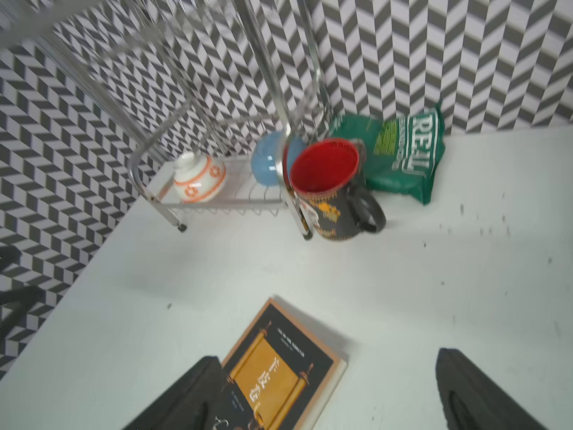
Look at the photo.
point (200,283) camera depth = 44.1 cm
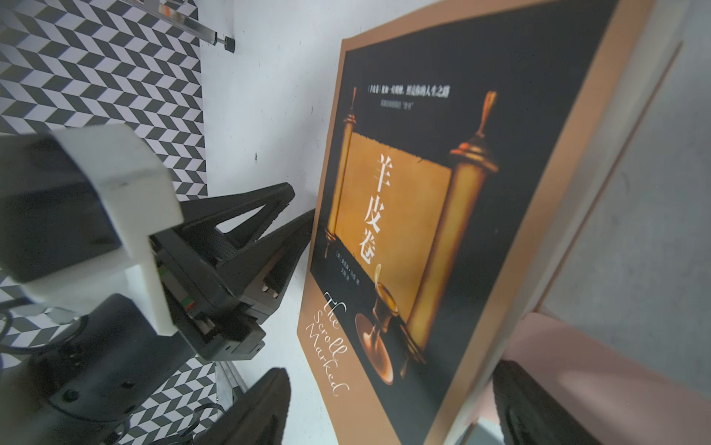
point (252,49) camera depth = 28.7 cm
